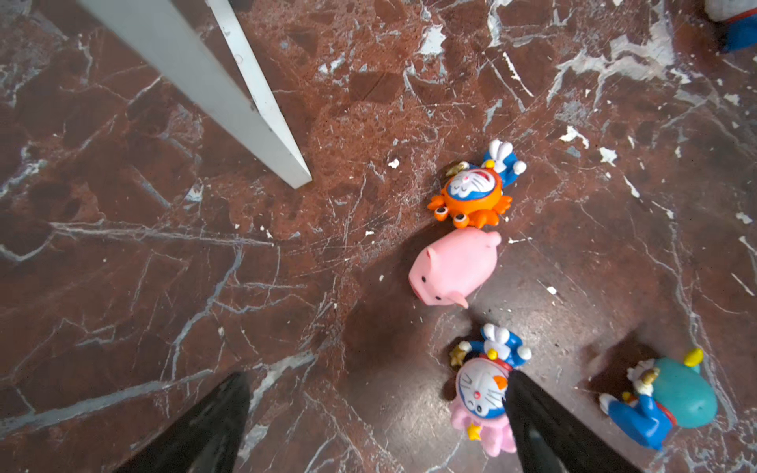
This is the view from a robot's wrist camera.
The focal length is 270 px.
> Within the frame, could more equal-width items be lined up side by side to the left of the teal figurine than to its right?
Yes
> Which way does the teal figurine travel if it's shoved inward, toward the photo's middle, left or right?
Left
